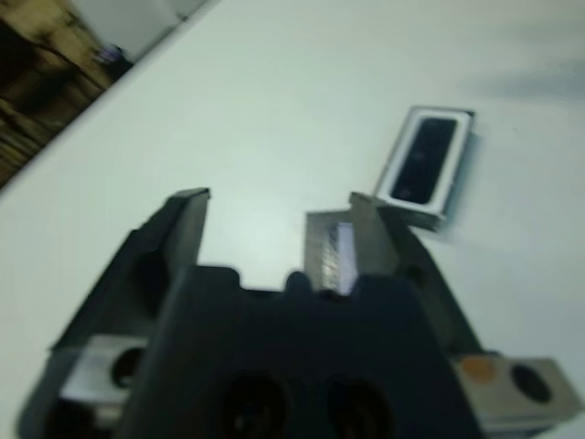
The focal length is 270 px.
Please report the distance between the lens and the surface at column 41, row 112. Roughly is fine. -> 76 in
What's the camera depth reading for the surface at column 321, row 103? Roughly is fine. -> 13 in
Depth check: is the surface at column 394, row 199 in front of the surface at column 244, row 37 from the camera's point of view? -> yes
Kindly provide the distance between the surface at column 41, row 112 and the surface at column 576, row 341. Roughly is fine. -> 108 in
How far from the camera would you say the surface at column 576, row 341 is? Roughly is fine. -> 6 in
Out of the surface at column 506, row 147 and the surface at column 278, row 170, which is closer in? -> the surface at column 506, row 147
